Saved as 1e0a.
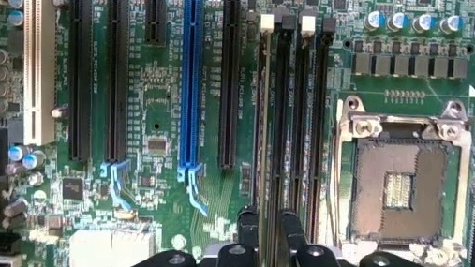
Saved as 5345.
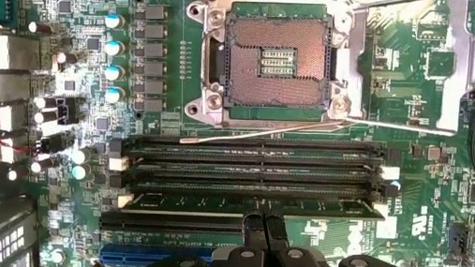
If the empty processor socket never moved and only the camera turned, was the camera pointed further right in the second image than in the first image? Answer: yes
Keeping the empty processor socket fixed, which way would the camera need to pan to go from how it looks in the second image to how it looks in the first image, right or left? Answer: left
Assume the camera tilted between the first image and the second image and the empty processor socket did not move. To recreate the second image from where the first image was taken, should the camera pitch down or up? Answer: down
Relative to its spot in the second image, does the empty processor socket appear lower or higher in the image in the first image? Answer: lower
